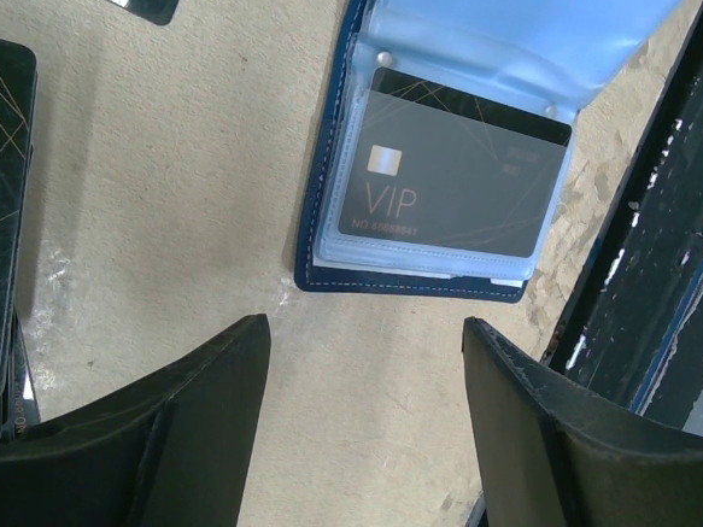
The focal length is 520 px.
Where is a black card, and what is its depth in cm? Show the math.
Pixel: (460, 156)
Edges: (431, 245), (475, 97)
Apparent size = sqrt((475 - 431)^2 + (245 - 97)^2) = 154 px
True size: about 5.3 cm
Depth = focal length * true size / apparent size = 520 * 5.3 / 154 = 17.9 cm
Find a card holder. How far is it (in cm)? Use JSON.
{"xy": [513, 27], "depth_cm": 16.7}
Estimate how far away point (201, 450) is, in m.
0.09
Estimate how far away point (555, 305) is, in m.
0.24
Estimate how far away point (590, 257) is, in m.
0.24
